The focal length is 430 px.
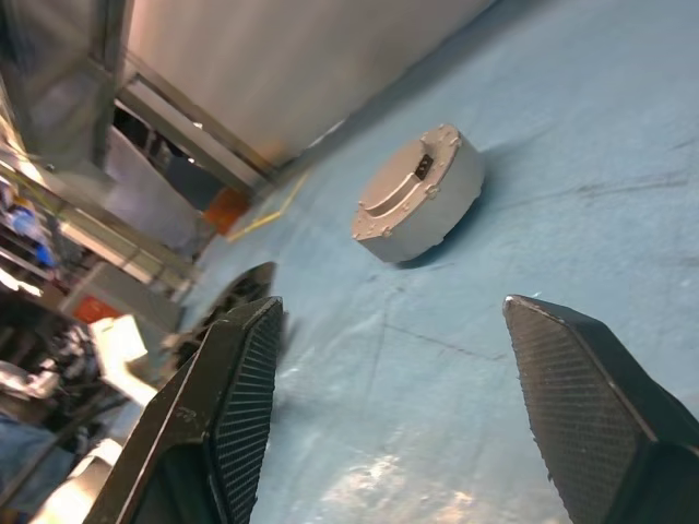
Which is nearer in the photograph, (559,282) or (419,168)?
(559,282)

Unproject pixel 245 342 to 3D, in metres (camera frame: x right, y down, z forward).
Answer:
(-0.018, 0.014, 0.077)

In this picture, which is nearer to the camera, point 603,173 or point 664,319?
point 664,319

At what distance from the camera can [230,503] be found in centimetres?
6.7

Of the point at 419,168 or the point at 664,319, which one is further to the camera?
the point at 419,168

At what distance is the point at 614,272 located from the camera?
0.526 ft

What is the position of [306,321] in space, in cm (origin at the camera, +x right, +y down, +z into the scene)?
(-3.2, 4.7, 35.2)

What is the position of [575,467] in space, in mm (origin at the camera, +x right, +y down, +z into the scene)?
(40, 36, 75)

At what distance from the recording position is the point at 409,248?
261 millimetres

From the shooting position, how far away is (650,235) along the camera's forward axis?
0.158m

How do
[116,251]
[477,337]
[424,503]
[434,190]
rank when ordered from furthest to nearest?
[116,251]
[434,190]
[477,337]
[424,503]

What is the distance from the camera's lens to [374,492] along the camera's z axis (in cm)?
18.7

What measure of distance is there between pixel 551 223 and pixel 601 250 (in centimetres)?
3.5

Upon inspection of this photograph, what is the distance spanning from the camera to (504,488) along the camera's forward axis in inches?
5.65

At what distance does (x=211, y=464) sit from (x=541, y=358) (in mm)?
66

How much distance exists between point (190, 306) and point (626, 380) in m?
0.796

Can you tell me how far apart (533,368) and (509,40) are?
0.394 meters

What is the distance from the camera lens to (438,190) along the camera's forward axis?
9.39 inches

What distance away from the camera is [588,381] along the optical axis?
0.070 m

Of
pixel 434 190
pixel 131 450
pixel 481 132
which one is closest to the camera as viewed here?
pixel 131 450

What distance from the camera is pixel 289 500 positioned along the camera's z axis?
0.743 ft

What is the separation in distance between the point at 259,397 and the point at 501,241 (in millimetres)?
175

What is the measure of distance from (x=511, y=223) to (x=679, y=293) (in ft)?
0.313
